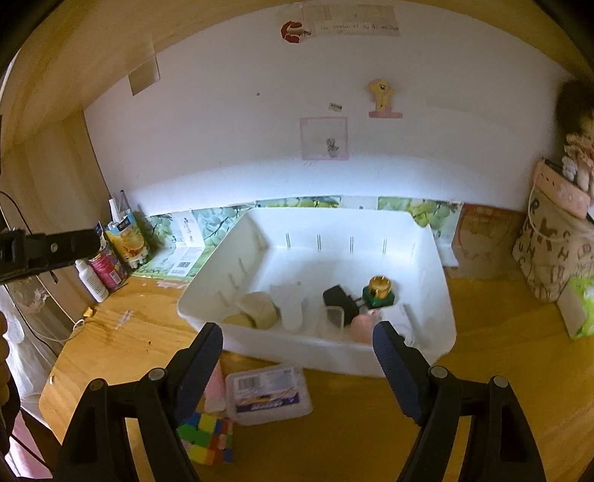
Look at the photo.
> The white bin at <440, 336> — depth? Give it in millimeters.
The camera is 197 mm from the white bin at <440, 336>.
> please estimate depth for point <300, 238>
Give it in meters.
The depth is 0.432 m.
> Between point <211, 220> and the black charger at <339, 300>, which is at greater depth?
Looks like point <211, 220>.
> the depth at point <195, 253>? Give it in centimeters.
49.9 cm.
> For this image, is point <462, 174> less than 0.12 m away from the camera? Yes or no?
No
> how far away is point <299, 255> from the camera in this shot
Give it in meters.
0.432 m.
